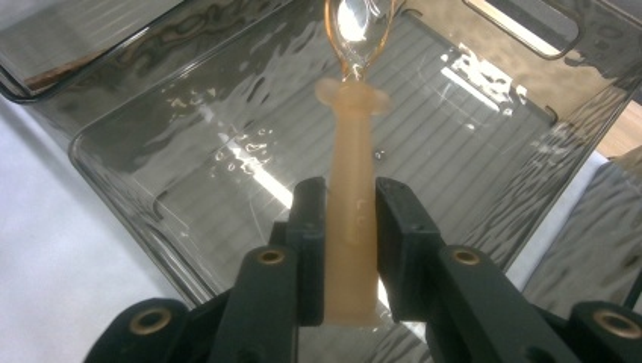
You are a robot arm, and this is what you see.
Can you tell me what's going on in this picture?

A black robotic gripper holds a spoon with a pale orange handle over a see-through grey bin.

Between the bin seen at (153,198) and the spoon seen at (352,152), how far is it? Use a full sentence.

The real-world distance between the spoon seen at (352,152) and the bin seen at (153,198) is approximately 15.1 cm.

I'd like the distance from the camera to the surface at (93,179). Use a full sentence.

The surface at (93,179) lies at roughly 12.2 cm from the camera.

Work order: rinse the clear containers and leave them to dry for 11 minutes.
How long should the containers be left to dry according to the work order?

11 minutes

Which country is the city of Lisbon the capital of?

Portugal

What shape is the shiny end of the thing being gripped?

A rounded oval

I wonder if the bin seen at (153,198) is further away from the camera than the surface at (362,17). Reply YES or NO.

YES

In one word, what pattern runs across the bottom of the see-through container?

Stripes

